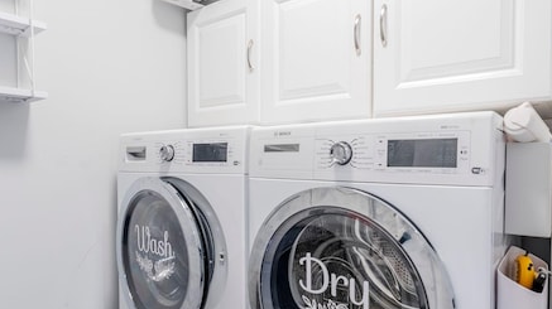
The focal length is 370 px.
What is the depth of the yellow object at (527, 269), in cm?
89.1
